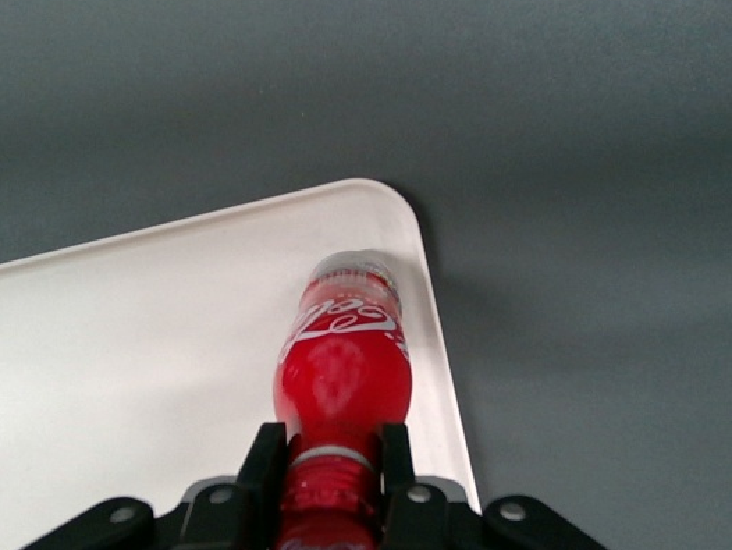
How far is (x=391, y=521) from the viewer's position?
0.325 ft

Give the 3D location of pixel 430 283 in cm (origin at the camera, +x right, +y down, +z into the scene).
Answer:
(3.7, 0.5, 30.7)

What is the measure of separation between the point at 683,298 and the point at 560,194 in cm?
9.0

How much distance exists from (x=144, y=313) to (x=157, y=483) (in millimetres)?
109

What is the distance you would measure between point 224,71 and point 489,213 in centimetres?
16.9

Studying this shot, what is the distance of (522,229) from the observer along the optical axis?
0.30 m

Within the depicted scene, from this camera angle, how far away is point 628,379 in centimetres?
30.6

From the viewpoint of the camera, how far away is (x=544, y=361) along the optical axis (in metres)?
0.31

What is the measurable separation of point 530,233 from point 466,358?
0.263 feet

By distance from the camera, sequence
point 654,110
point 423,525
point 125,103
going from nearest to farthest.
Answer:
point 423,525 < point 654,110 < point 125,103

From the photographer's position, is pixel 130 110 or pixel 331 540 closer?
pixel 331 540

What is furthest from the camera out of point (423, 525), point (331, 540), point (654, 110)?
point (654, 110)

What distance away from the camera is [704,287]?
29.6 centimetres

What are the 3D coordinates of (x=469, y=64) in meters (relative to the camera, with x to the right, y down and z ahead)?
(0.056, -0.114, 0.290)

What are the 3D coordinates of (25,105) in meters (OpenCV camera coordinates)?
(-0.202, -0.101, 0.312)

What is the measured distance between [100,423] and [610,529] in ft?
1.04

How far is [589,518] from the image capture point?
1.044 ft

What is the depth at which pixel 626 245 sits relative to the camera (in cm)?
29.6

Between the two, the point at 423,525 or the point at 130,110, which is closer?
the point at 423,525

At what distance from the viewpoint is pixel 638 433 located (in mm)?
309

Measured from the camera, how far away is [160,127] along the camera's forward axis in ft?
1.01

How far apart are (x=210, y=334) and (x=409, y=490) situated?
23.4 centimetres

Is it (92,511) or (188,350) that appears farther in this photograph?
(188,350)
